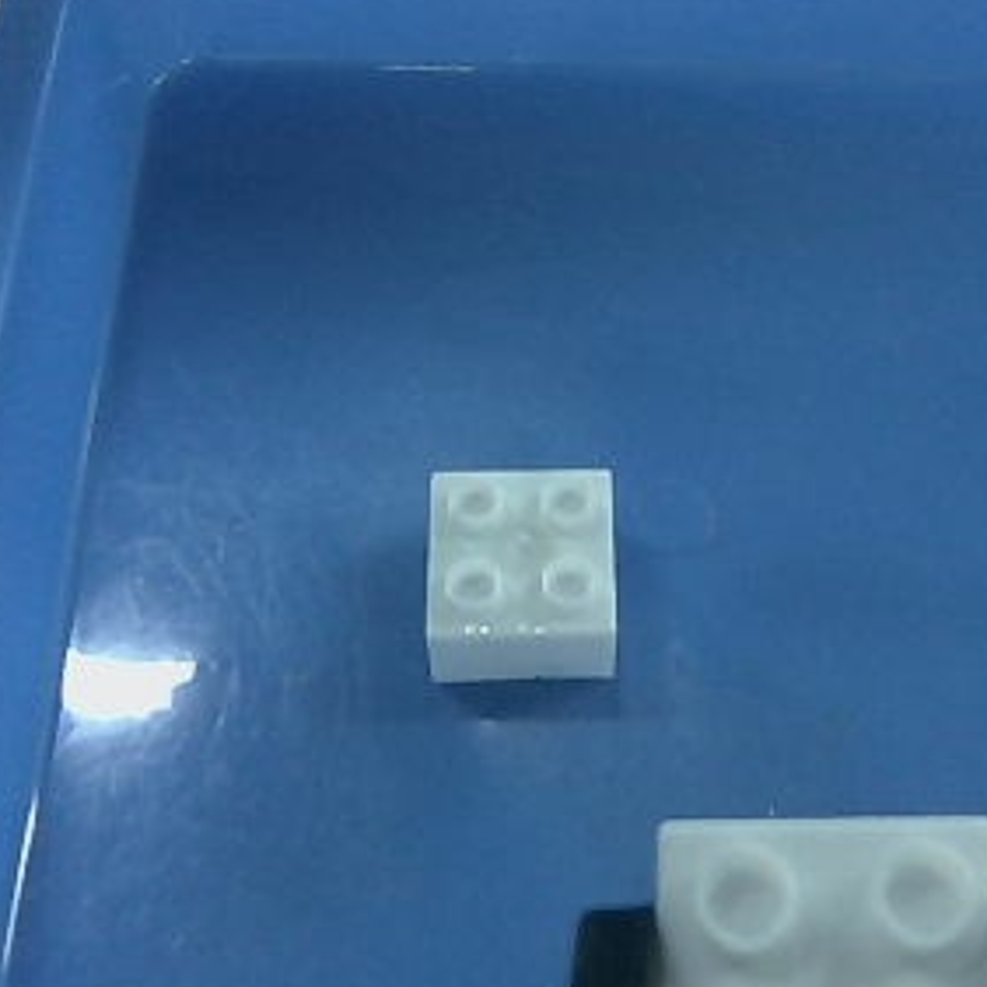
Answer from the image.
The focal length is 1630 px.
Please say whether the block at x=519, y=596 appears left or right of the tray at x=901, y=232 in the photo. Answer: left
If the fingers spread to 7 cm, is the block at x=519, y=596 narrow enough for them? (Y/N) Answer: Y
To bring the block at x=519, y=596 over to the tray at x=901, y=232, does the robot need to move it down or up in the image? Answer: up
